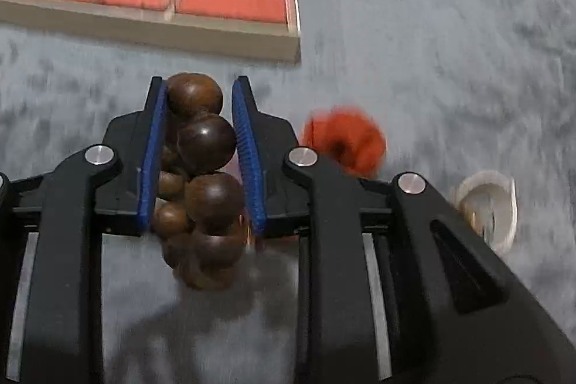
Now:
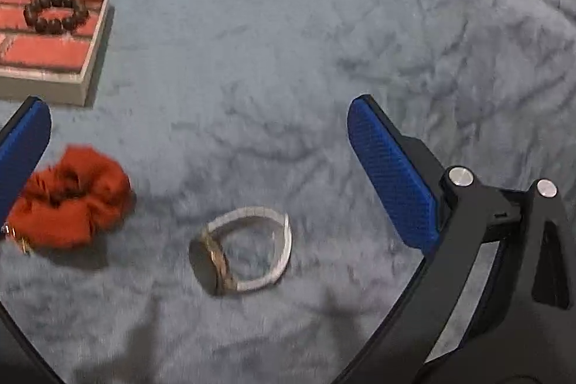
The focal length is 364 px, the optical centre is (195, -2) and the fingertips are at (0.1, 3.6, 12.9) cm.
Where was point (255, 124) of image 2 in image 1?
[463, 86]
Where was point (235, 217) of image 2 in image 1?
[475, 184]
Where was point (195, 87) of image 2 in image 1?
[398, 46]
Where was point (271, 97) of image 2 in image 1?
[469, 59]
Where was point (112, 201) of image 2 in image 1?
[369, 169]
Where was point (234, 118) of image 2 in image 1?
[444, 79]
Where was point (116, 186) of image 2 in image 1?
[379, 153]
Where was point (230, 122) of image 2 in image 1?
[442, 83]
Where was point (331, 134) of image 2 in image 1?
[524, 100]
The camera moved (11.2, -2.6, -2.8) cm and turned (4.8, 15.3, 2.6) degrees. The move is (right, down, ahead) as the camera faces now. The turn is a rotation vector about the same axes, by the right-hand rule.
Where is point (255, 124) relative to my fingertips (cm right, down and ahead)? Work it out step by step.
In image 1: (463, 86)
Lens distortion: too large to triangulate
Depth by eye ≈ 33.0 cm
Right of the camera ≈ 5.7 cm
Down from the camera ≈ 12.0 cm
From the fingertips = (right, down, depth) − fingertips = (5.7, 12.0, 33.0) − (0.1, 3.6, 12.9) = (5.6, 8.4, 20.1) cm
Would closing now pinch that exact spot? no
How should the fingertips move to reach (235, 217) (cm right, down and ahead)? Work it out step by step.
In image 1: (475, 184)
Lens distortion: too large to triangulate
Depth by eye ≈ 22.9 cm
Right of the camera ≈ 2.9 cm
Down from the camera ≈ 15.9 cm
From the fingertips = (right, down, depth) − fingertips = (2.9, 15.9, 22.9) − (0.1, 3.6, 12.9) = (2.8, 12.3, 10.0) cm
Would closing now pinch that exact spot? no
